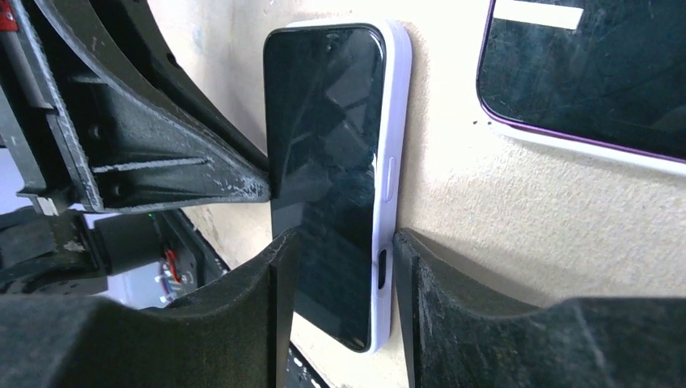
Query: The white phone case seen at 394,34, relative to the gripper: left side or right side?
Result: I'm going with right.
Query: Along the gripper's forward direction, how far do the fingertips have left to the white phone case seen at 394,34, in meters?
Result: Roughly 0.035 m.
